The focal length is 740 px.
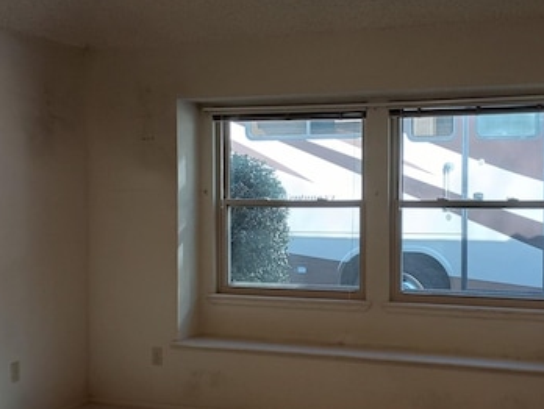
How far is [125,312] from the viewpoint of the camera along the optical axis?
499 cm

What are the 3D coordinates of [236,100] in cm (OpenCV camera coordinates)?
(-22, -67, 483)

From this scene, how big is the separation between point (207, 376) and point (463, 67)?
8.08ft

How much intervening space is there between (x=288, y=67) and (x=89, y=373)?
2455 mm

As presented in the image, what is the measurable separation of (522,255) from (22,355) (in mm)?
3074

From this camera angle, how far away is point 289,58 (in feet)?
15.0

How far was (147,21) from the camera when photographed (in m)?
4.63

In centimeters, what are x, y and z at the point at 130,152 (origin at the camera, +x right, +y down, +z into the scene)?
(-93, -34, 495)

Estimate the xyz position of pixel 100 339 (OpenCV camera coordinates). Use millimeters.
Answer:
(-1155, 917, 5066)

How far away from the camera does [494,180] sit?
173 inches

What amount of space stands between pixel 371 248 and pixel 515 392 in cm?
123

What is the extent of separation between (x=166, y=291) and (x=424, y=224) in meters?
1.72

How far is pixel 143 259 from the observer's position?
494 cm

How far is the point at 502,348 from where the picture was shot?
4.29 meters

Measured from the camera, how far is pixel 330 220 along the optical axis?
4826mm

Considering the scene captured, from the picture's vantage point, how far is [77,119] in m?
5.00

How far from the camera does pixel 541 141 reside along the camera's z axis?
4.30m

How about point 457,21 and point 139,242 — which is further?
point 139,242

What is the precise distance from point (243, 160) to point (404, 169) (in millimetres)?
1108
